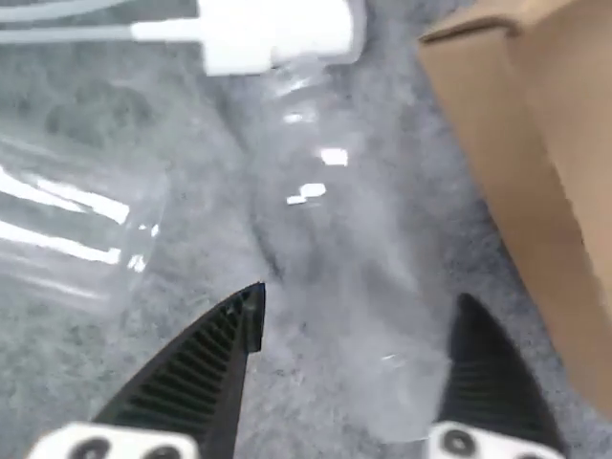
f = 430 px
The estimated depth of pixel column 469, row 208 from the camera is 15.3 centimetres.
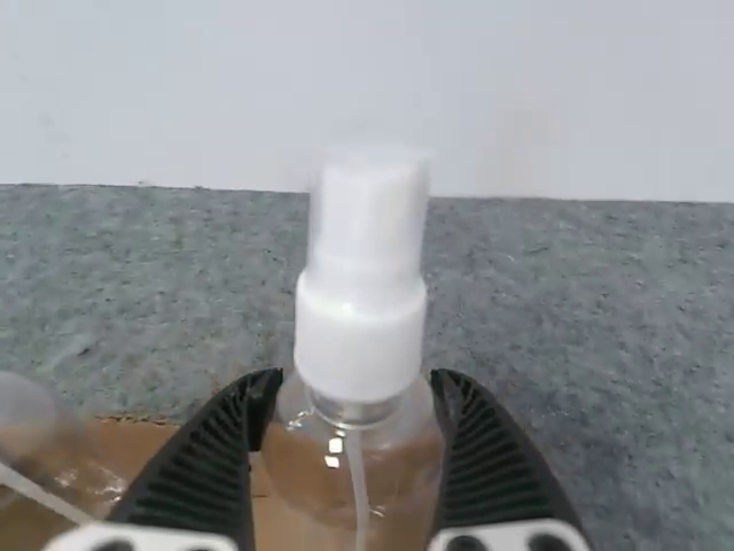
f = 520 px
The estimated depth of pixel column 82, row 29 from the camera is 29.1 centimetres.
